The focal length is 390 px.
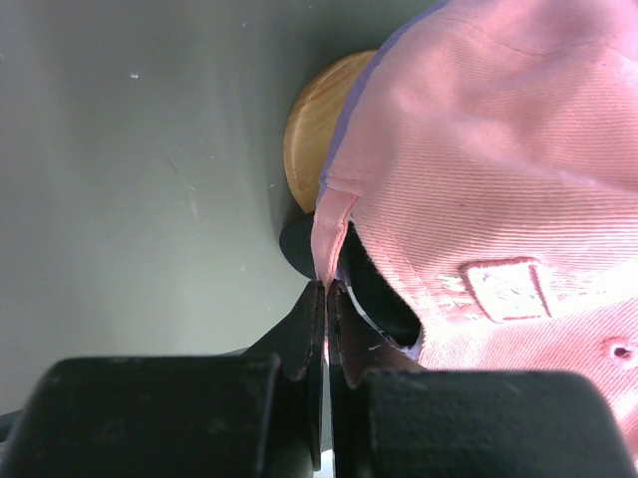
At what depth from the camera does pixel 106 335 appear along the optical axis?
0.297 metres

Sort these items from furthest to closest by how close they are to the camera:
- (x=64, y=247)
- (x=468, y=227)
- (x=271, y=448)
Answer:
(x=64, y=247) > (x=468, y=227) > (x=271, y=448)

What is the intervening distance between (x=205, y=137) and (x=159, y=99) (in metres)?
0.039

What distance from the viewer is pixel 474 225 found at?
117 mm

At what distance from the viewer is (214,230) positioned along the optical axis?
1.007ft

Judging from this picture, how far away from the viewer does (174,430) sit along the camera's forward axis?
0.100 feet

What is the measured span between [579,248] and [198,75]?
0.833ft

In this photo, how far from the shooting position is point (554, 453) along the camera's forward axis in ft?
0.095

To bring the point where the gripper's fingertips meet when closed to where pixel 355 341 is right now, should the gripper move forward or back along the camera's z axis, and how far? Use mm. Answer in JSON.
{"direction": "back", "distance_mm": 62}

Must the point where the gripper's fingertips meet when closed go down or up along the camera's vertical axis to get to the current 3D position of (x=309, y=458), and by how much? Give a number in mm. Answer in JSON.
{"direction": "down", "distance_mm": 23}

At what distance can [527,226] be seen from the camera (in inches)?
4.35

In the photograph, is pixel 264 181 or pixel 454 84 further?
pixel 264 181

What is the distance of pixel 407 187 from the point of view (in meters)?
0.128

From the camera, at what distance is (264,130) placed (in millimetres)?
298

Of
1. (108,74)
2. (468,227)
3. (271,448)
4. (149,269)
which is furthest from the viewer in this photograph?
(149,269)

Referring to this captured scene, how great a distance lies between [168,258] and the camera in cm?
29.9

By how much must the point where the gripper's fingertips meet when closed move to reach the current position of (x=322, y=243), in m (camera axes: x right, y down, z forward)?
(-0.002, -0.018, -0.007)

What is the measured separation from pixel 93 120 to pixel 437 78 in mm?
221

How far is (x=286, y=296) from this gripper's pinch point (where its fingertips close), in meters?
0.209

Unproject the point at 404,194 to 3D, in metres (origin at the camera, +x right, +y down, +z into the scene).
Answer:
(0.026, -0.015, 0.128)

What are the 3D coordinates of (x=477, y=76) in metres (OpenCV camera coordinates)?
(0.056, -0.060, 0.143)

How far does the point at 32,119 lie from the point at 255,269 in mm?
184

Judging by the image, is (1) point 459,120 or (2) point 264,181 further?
(2) point 264,181

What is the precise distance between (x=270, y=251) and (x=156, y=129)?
12.9cm

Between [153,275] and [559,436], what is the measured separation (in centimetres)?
30.7

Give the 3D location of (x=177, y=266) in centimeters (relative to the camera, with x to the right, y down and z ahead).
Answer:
(-11.4, 2.1, 30.3)

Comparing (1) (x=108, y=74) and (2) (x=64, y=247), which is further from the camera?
(2) (x=64, y=247)
